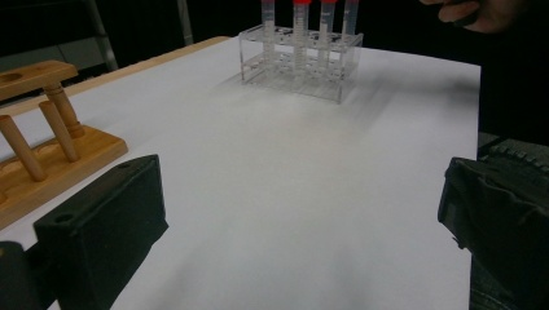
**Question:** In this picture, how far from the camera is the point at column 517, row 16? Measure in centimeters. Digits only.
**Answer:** 32

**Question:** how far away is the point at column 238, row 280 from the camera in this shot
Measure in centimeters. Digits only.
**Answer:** 18

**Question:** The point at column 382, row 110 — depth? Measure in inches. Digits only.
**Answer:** 14

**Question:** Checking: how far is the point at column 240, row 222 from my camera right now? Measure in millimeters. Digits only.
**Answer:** 213

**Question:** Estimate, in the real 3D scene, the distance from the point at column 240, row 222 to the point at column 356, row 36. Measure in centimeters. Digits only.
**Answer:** 31

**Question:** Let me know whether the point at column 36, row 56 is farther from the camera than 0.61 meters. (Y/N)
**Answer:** Y

